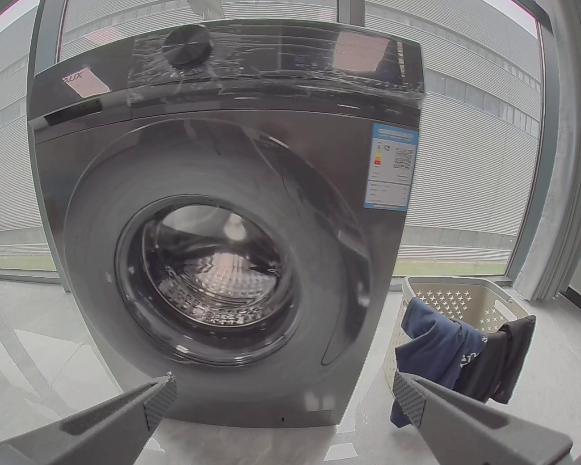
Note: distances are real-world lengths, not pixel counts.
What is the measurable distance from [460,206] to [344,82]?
1329 mm

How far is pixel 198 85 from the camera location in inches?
9.52

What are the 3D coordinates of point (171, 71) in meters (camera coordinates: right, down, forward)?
(-0.138, -0.196, 0.231)

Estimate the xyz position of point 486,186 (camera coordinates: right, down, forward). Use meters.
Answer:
(1.180, -0.311, 1.167)

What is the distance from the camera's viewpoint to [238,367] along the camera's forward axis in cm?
36.4

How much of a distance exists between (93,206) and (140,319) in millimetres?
212

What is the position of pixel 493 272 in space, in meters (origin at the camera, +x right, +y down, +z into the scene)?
(1.494, 0.244, 1.369)

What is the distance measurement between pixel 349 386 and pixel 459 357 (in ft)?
0.85

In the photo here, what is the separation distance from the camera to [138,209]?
0.28 m

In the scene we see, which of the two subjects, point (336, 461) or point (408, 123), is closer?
point (408, 123)

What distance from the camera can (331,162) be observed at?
28.7 centimetres

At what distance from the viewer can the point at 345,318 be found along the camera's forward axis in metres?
0.34

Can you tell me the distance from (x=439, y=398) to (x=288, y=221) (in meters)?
0.24

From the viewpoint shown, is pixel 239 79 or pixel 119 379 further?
pixel 119 379

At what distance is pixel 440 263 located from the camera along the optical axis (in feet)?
4.28

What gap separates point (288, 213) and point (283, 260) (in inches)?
2.99

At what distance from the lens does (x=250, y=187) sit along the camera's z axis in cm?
26.4

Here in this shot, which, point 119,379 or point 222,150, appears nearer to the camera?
point 222,150

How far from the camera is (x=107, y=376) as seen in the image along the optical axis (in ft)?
1.86

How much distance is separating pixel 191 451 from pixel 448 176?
1.60 metres

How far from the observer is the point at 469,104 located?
1.01 meters

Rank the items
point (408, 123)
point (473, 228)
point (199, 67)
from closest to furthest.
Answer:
point (199, 67)
point (408, 123)
point (473, 228)

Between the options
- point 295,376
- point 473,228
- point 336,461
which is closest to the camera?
point 295,376
